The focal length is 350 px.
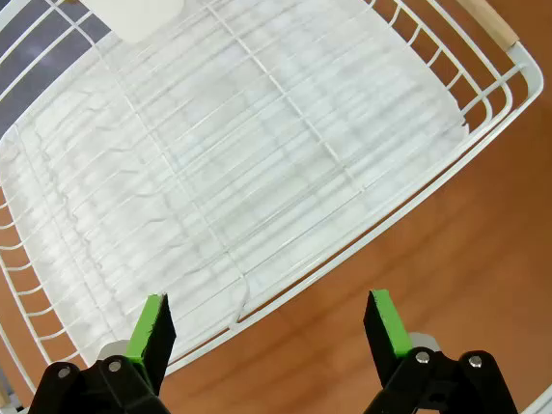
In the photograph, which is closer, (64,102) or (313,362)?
(313,362)

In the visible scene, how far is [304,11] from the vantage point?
0.315 metres

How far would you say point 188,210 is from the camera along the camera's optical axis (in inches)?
12.03

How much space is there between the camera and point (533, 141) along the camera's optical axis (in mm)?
281

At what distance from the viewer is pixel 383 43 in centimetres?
30.4

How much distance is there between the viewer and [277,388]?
0.283 meters

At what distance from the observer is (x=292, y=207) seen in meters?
0.297

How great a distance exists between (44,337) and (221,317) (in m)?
0.195

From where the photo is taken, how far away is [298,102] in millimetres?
306

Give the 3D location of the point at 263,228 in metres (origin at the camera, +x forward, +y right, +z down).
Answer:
(0.298, -0.010, 0.018)

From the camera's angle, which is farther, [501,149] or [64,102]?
[64,102]

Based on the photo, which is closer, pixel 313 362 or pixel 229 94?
pixel 313 362

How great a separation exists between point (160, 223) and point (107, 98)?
0.148 metres

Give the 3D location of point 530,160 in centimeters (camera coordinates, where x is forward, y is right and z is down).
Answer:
(28.0, 25.2, -4.5)

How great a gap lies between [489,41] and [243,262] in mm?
340

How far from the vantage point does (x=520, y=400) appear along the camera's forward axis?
25.4 centimetres

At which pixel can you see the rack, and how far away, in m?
(275,150), 0.303 m

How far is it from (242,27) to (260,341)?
0.980ft
